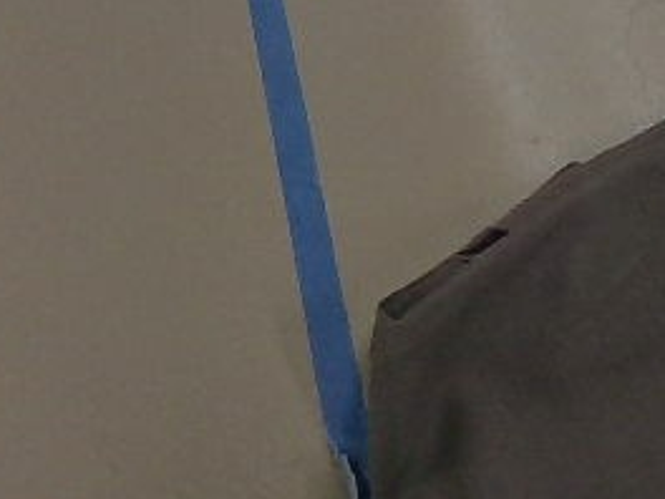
The spot at pixel (613, 46) sits 31.3 centimeters from the camera.
The spot at pixel (361, 477) sits 27.3 centimeters from the camera.
The spot at pixel (56, 341) sits 29.8 centimeters from the camera.
The spot at pixel (535, 371) sits 27.4 centimeters from the camera.
The spot at pixel (411, 283) sits 29.1 centimeters from the camera.
The spot at pixel (238, 197) sits 30.9 centimeters from the camera.
From the look of it, the spot at pixel (439, 248) is 29.4 centimeters from the camera.
